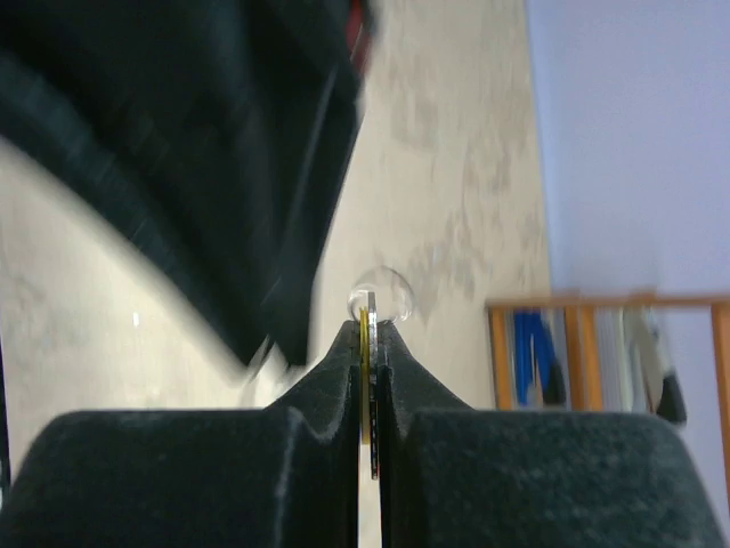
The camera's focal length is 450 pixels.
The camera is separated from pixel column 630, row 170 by 26 inches.
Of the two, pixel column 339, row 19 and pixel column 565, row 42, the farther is pixel column 565, row 42.
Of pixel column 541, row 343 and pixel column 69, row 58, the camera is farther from pixel column 541, row 343.
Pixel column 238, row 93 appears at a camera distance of 3 inches.
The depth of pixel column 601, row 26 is 27 inches.
